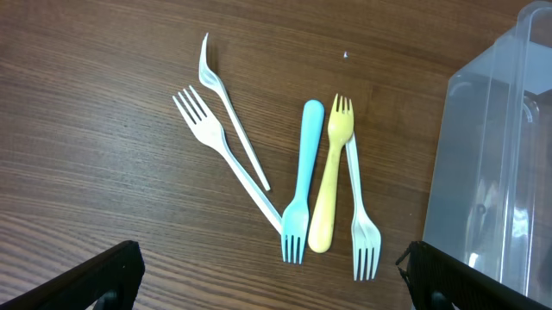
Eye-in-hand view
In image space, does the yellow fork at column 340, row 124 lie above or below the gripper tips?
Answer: above
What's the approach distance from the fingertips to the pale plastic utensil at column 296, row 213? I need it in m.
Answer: 0.140 metres
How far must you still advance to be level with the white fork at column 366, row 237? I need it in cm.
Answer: 13.1 centimetres
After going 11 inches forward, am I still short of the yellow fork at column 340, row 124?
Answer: no
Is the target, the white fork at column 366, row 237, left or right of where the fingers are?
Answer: right
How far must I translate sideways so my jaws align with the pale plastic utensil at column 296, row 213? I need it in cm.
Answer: 1.9 centimetres right
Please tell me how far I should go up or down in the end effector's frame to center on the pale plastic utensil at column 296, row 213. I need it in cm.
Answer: 9.2 centimetres down
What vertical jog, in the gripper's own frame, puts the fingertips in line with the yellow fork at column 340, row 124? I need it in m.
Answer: 0.024 metres down
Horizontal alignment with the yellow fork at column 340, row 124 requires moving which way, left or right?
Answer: right
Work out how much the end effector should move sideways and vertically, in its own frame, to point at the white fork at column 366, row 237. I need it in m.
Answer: 0.085 metres right and 0.112 metres down
